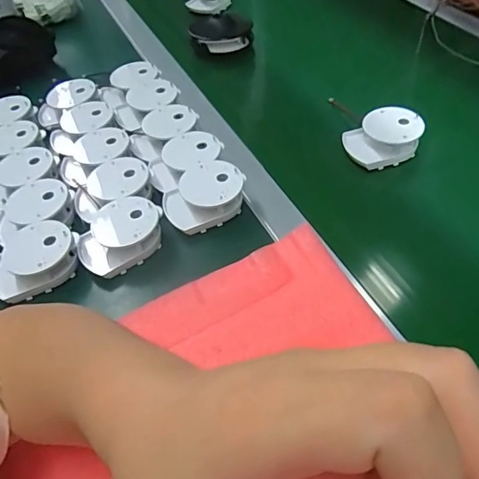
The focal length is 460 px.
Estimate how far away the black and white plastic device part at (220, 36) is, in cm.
69.8
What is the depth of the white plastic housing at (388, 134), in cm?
51.2
